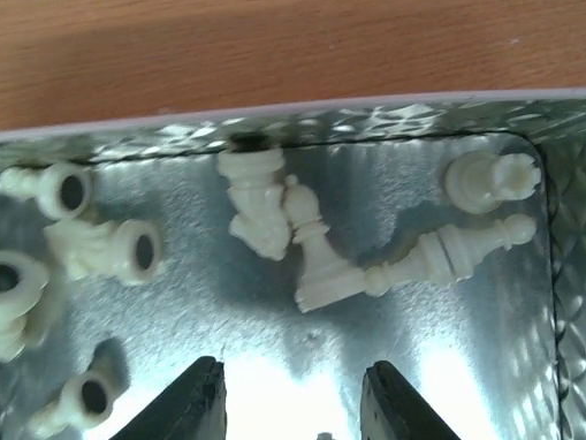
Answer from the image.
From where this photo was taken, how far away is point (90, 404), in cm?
12.4
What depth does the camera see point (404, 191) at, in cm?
13.2
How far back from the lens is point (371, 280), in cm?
12.7
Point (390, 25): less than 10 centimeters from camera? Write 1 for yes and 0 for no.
0
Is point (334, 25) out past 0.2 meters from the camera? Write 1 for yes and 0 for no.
0
